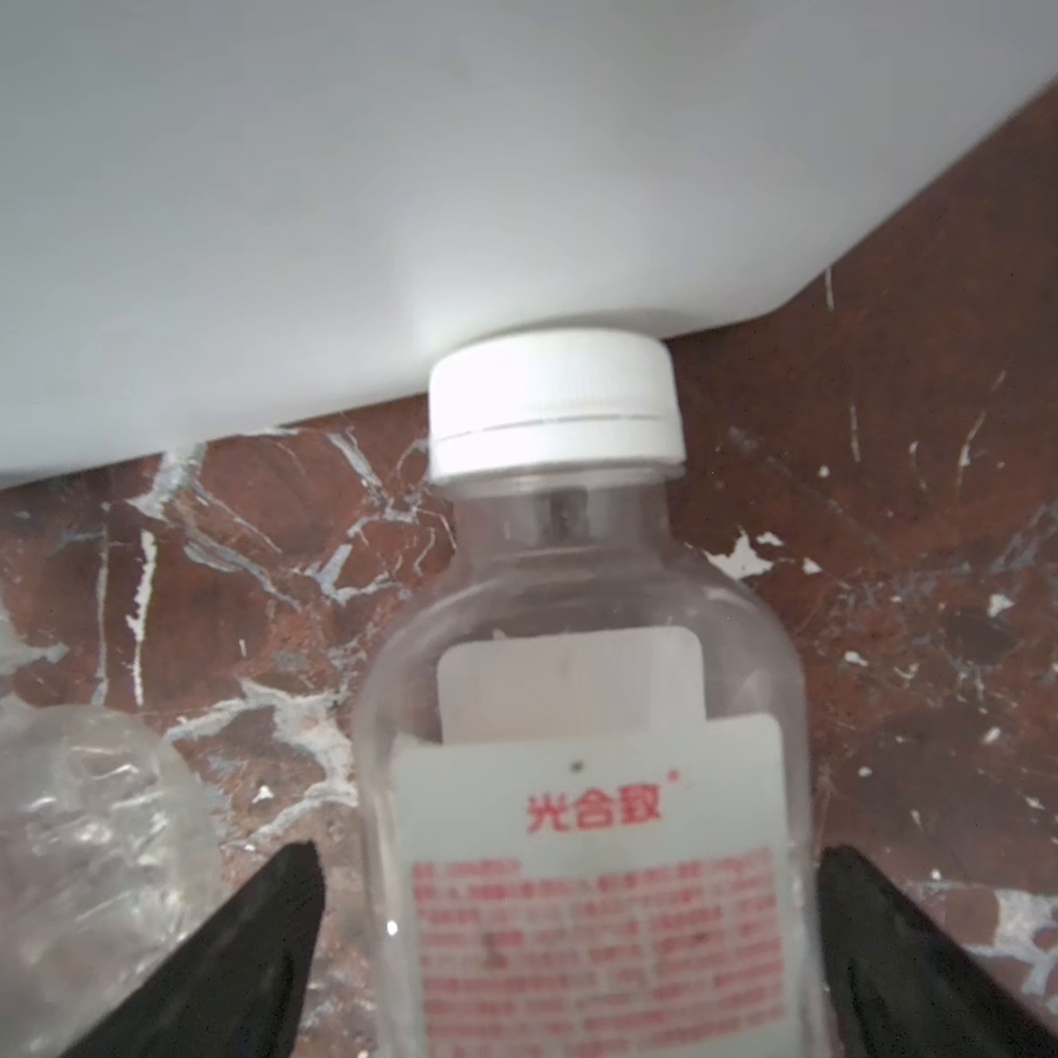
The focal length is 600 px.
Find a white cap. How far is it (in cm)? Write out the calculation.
Position in the image: (538, 398)
Edge pixels: (429, 410), (675, 393)
Span in pixels = sqrt((675 - 429)^2 + (410 - 393)^2) = 247 px
Actual span: about 3.7 cm
Depth = focal length * actual span / span in pixels = 600 * 3.7 / 247 = 9.0 cm
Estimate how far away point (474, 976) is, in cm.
7.4
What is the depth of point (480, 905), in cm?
7.4
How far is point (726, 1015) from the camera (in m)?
0.07
